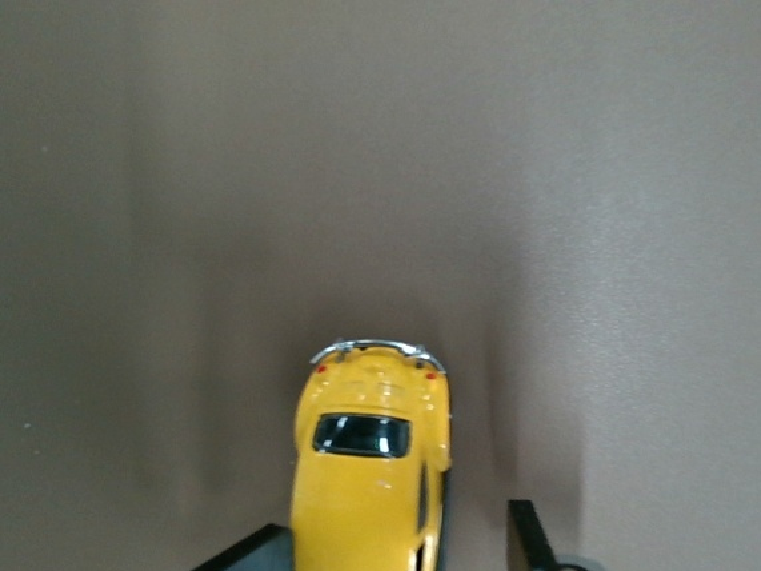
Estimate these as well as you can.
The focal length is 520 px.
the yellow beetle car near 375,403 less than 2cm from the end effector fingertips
No
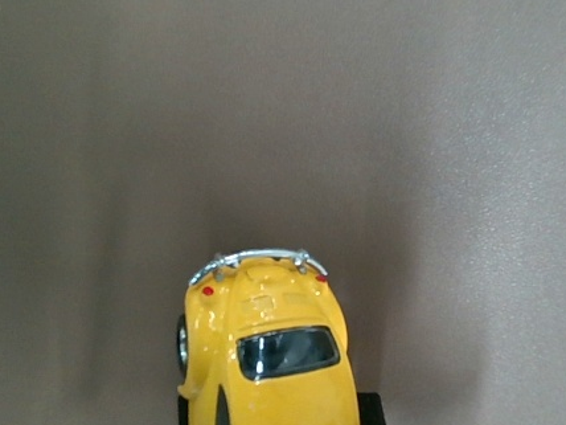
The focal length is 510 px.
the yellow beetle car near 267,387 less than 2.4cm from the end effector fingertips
No
